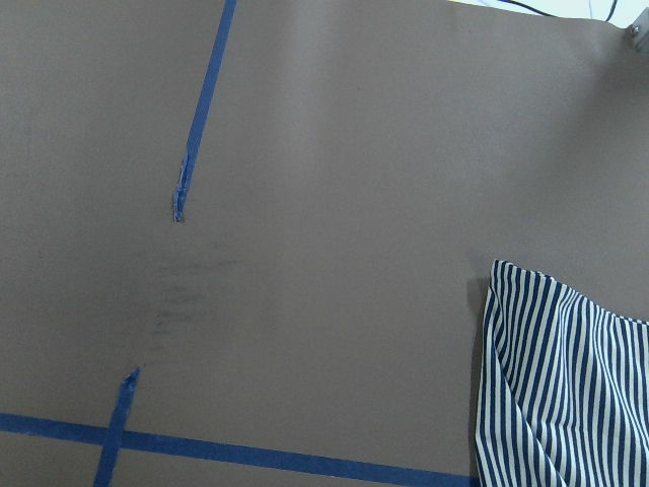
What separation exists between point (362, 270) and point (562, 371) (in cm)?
14.9

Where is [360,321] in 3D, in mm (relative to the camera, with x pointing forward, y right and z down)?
(321, 24, 51)

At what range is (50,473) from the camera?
27.3 centimetres

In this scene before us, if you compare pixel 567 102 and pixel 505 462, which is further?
pixel 567 102

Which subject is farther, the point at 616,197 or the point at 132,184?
the point at 616,197

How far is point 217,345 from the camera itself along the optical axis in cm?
30.7

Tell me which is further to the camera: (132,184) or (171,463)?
(132,184)

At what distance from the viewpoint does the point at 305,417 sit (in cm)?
29.6

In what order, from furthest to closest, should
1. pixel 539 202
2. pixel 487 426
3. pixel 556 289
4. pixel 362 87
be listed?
pixel 362 87 → pixel 539 202 → pixel 556 289 → pixel 487 426

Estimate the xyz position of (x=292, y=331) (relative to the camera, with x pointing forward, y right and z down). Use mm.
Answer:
(314, -22, 57)

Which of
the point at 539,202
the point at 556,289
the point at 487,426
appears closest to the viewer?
the point at 487,426

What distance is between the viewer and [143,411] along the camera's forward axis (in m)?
0.289

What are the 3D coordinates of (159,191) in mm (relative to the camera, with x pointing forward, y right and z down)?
(344, -120, -40)

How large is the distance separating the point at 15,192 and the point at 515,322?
363mm

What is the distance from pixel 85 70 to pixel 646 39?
0.482 meters

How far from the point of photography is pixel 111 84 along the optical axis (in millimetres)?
374

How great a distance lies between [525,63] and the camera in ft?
1.370

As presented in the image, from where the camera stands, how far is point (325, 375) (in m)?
0.306

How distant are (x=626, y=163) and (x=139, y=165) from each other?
1.272ft

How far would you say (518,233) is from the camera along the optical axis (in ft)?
1.167

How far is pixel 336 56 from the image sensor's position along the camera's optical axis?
1.322 ft

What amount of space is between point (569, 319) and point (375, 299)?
0.444 ft

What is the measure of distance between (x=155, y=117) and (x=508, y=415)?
332mm
